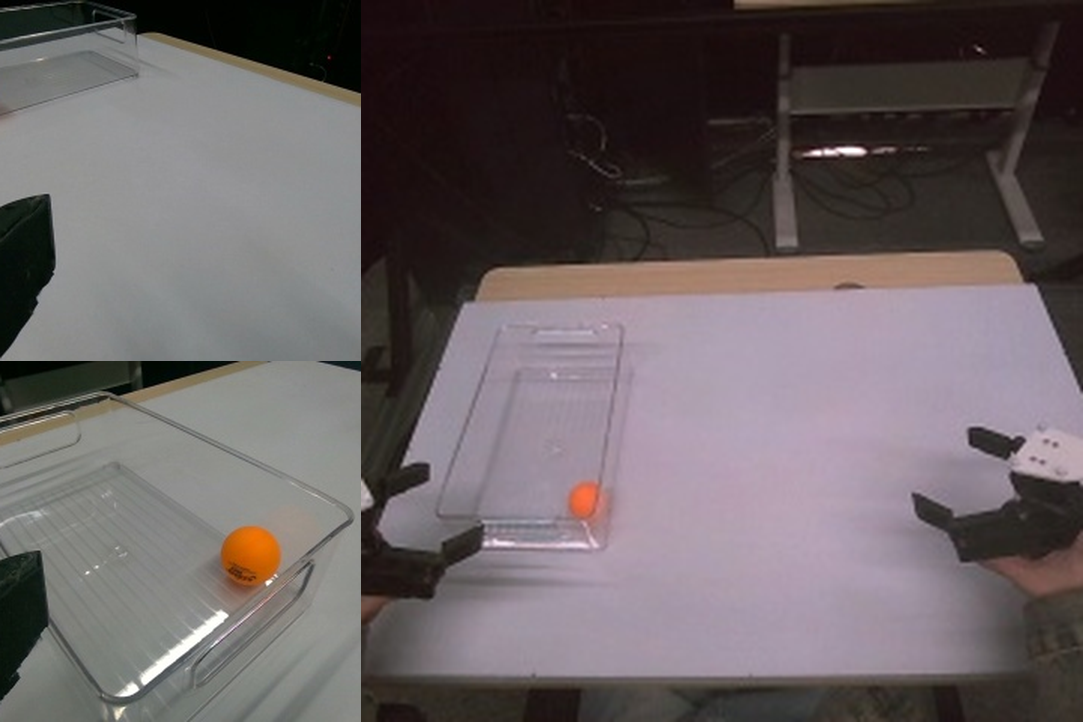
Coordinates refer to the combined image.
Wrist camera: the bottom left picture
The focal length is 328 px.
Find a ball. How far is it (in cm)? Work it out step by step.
Location: (250, 557)
Edges: (250, 526), (250, 586)
Span in pixels = 586 - 526 = 60 px
Actual span ~ 4.0 cm
Distance = focal length * actual span / span in pixels = 328 * 4.0 / 60 = 21.9 cm
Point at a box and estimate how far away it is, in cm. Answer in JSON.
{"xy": [145, 548], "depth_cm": 26.8}
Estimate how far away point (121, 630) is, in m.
0.214
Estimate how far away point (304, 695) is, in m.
0.186
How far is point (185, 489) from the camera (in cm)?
33.2
